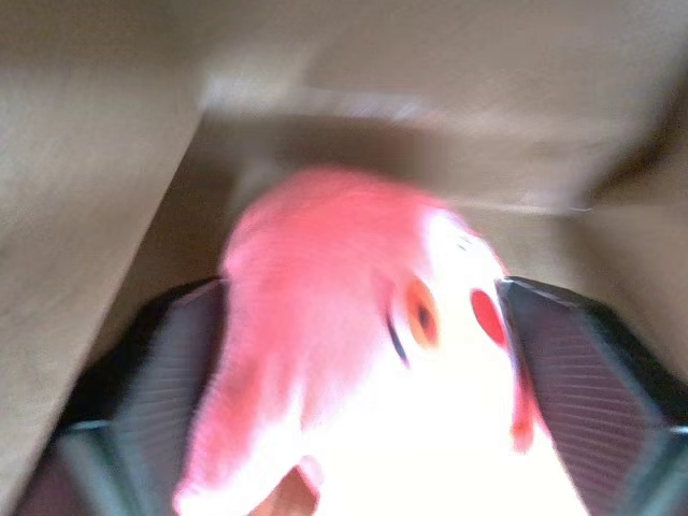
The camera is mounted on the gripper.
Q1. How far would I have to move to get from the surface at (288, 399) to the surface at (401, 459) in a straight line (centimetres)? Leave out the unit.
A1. 2.4

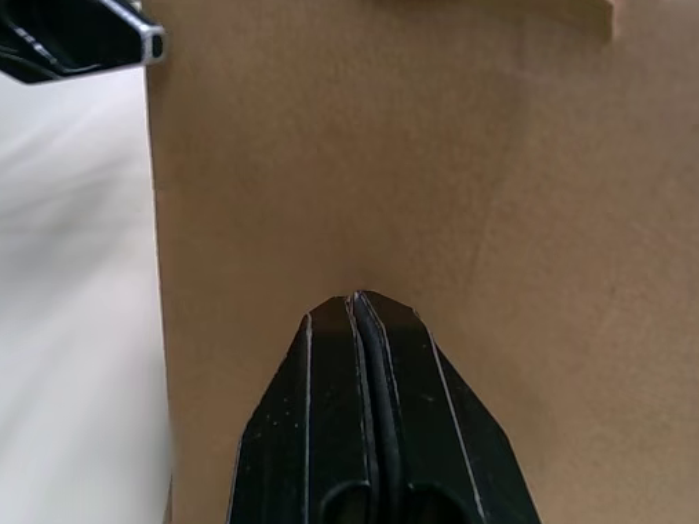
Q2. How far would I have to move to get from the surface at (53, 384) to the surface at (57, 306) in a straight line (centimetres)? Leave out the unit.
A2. 4.1

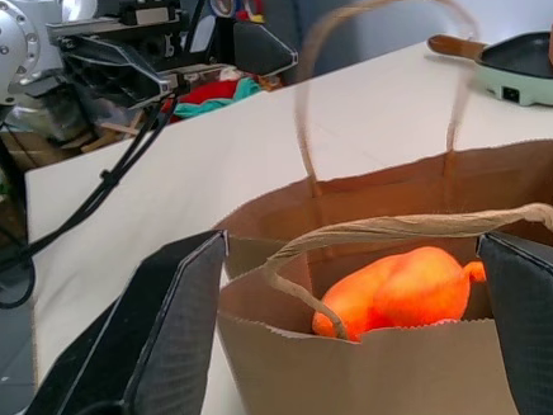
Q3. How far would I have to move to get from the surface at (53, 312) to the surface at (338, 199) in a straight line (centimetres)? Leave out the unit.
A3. 28.8

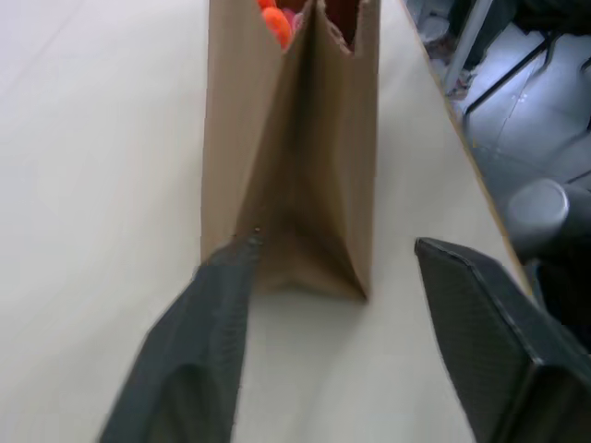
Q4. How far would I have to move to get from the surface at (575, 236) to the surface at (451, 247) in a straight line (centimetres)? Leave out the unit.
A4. 40.0

